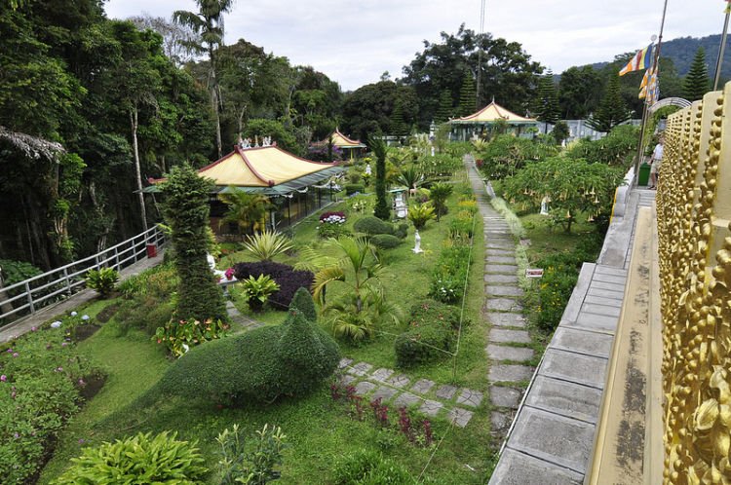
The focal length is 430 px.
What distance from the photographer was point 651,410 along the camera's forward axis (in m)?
1.46

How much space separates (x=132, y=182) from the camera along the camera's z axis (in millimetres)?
17469

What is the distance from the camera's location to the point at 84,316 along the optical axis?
8430 millimetres

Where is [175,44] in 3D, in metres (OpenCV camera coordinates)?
(-12.74, -13.33, 28.88)

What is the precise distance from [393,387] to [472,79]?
133 ft

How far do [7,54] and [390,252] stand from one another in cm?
944

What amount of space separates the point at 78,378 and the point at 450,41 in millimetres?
47230

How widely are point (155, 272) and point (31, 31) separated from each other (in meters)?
6.30

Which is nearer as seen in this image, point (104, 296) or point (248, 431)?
point (248, 431)

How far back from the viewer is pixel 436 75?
4488cm

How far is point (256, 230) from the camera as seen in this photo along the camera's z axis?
13789 mm

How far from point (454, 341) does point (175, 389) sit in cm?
386

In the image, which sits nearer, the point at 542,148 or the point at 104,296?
the point at 104,296

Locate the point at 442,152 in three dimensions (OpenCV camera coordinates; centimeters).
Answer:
(450, -524, 2497)

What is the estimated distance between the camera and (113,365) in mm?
6906

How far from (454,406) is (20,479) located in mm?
4550

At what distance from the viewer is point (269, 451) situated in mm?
3545

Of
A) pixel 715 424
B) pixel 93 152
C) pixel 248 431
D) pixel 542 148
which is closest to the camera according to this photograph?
pixel 715 424

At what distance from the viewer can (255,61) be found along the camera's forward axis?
72.8ft

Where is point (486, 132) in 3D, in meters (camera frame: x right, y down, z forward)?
(9.86, -8.91, 34.91)

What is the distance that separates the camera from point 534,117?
129ft

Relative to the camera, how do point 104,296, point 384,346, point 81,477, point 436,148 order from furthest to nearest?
point 436,148 → point 104,296 → point 384,346 → point 81,477

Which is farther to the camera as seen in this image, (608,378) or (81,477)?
(81,477)
